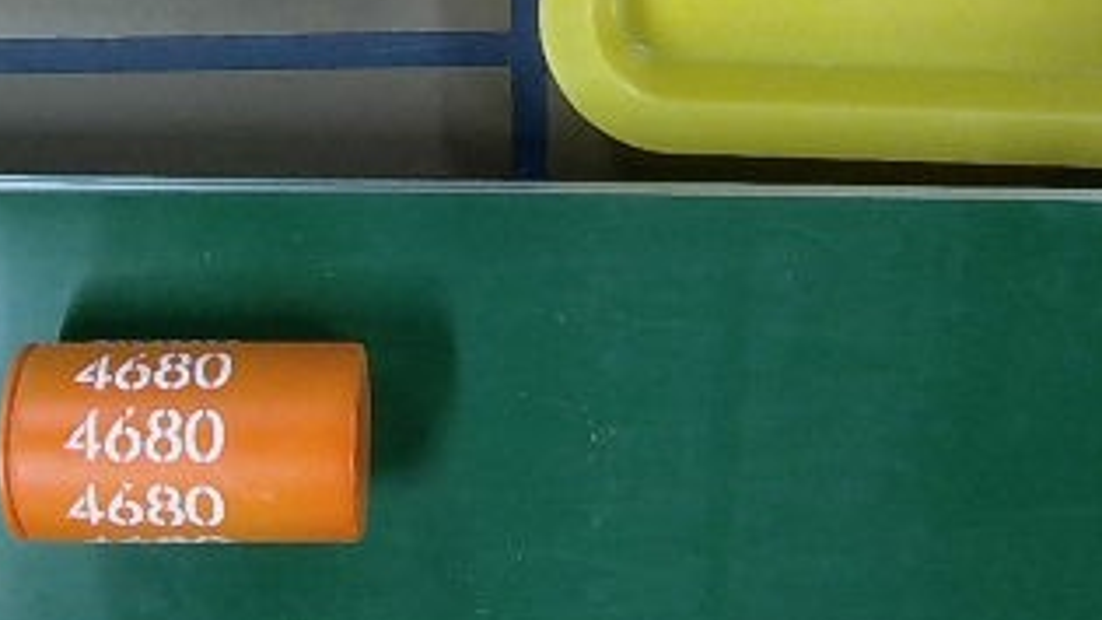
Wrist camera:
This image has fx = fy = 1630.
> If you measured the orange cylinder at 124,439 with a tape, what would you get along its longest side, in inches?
3.2 inches.
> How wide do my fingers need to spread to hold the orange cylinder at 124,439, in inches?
1.7 inches.
